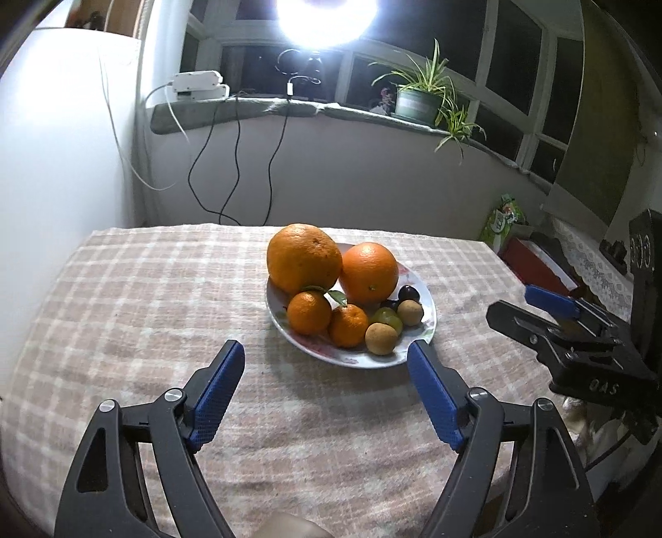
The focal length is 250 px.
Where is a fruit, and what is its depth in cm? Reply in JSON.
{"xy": [302, 256], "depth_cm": 21.8}
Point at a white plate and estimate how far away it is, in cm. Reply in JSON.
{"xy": [320, 348], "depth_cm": 20.4}
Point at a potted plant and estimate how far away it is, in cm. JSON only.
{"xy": [426, 92], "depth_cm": 54.2}
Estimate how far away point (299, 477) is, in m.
0.136
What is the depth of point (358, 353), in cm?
21.4
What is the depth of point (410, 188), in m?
0.698
